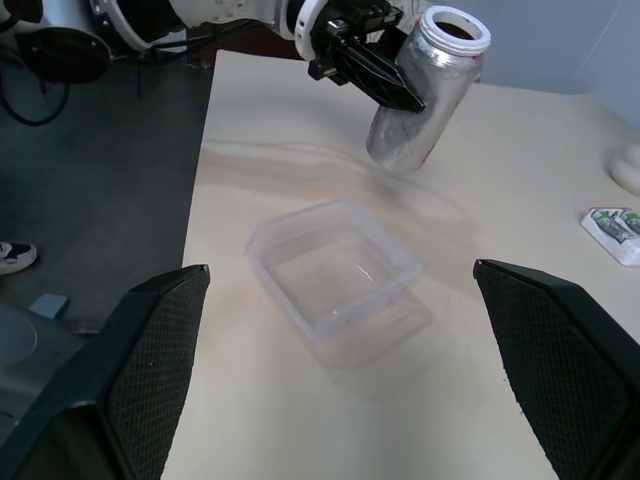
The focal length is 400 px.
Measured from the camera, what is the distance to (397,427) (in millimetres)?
257

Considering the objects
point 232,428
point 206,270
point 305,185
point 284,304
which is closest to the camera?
point 206,270

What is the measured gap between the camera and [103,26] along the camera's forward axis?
301 millimetres

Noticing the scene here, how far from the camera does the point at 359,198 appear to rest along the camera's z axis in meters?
0.43

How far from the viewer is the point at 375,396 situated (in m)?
0.27

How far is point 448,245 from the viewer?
1.313ft

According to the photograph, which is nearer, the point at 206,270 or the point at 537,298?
the point at 537,298

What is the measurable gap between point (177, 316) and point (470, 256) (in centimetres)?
36.5

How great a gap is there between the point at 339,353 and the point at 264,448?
0.09m

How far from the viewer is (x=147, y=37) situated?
314 millimetres

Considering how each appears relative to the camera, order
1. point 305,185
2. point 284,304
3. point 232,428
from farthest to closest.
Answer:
point 305,185, point 284,304, point 232,428

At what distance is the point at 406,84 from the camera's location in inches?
11.34

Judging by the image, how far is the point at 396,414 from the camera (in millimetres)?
263

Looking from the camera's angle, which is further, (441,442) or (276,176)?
(276,176)

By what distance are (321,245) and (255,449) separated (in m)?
0.19

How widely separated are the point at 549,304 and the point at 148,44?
350mm

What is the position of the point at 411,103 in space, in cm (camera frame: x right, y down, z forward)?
(7.4, -10.1, 29.4)

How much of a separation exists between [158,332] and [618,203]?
633 mm

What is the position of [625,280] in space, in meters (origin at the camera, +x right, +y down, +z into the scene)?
(0.328, 0.045, 0.406)

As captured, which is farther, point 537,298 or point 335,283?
point 335,283

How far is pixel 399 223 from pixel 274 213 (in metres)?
0.13

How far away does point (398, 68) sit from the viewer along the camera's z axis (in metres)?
0.29

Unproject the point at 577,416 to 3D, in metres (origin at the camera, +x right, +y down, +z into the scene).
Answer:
(0.045, 0.030, 0.065)
